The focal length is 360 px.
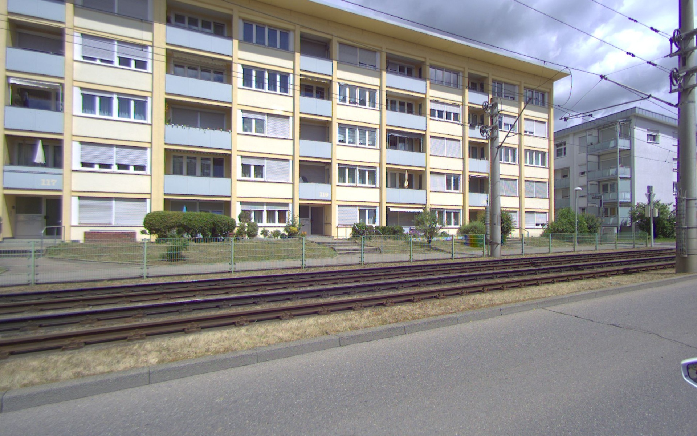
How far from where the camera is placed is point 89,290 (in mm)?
8559

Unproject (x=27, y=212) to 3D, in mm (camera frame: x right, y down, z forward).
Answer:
(-16103, -405, 17748)

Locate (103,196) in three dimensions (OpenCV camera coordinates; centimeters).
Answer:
(-1269, -121, 1832)

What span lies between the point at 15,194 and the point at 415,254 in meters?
19.9

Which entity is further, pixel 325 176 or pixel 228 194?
pixel 325 176

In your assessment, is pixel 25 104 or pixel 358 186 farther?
pixel 358 186

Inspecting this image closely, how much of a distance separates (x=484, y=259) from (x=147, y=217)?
15670mm

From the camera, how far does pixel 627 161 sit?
132 ft

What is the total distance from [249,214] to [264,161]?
3200 millimetres

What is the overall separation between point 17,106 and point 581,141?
53892 mm

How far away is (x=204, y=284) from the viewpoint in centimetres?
976

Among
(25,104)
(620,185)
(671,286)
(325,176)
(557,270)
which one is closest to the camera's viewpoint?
(671,286)

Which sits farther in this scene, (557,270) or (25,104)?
(25,104)

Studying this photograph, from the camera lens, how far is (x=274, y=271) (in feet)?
35.8

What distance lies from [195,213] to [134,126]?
5.82 meters

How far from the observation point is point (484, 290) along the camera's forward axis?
8.45 metres

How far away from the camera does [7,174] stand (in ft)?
54.0

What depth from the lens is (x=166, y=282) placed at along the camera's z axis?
9.52m

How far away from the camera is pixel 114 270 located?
1116 cm

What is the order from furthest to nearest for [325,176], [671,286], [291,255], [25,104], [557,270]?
1. [325,176]
2. [25,104]
3. [291,255]
4. [557,270]
5. [671,286]

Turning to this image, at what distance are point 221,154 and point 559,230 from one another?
2507cm

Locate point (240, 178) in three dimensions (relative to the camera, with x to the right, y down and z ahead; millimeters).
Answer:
(-6538, -2356, 21090)

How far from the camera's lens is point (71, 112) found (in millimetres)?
17681
